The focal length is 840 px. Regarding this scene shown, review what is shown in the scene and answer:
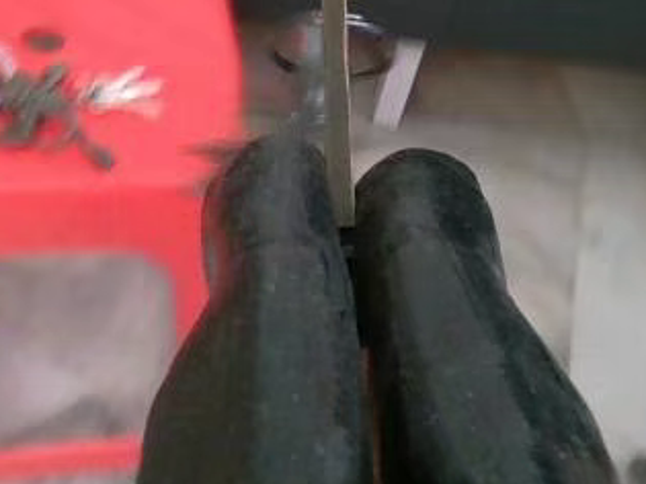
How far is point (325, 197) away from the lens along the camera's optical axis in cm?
9.1

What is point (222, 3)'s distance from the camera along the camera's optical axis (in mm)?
605

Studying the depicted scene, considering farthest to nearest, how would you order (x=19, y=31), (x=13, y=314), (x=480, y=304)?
(x=13, y=314)
(x=19, y=31)
(x=480, y=304)

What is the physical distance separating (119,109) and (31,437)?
1.480ft

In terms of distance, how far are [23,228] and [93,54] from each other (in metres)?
0.137

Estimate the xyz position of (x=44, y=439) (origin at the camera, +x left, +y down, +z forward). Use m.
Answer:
(0.278, 0.196, 0.838)

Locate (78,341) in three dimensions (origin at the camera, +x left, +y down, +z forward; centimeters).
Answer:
(26.4, 10.7, 90.6)

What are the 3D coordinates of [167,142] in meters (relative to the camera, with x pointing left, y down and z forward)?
(0.097, -0.062, 0.512)

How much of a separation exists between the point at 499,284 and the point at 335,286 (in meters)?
0.015

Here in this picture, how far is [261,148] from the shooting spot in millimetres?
98

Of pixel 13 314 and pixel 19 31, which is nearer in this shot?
pixel 19 31

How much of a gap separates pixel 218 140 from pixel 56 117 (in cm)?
10.0

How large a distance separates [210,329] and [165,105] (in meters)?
0.480

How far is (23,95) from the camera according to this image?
499 mm

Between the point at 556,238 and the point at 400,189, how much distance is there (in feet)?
3.462

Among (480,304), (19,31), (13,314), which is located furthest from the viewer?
(13,314)

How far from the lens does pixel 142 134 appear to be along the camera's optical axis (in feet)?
1.683

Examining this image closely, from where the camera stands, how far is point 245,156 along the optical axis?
3.84 inches

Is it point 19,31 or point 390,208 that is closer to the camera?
point 390,208

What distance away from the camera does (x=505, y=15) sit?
0.930 metres

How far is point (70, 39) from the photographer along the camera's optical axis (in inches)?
21.81

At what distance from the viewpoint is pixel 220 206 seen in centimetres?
9.3
